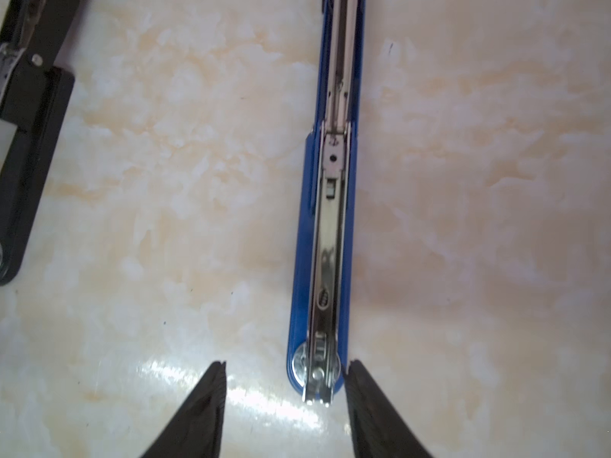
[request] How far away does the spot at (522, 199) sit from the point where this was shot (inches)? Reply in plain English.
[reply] Approximately 6.5 inches.
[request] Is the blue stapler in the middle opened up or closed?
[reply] It is opened up, with its metal magazine exposed.
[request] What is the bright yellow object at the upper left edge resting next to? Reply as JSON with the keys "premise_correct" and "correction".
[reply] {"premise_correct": false, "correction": "The object at the upper left edge is black, not bright yellow."}
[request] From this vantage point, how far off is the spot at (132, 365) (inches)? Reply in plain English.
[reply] 6.4 inches or so.
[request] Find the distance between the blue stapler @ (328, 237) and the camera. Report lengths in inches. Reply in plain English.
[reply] The blue stapler @ (328, 237) sits about 5.5 inches away.
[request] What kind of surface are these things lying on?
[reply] They are lying on a shiny, cream-coloured surface with a marbled pattern.
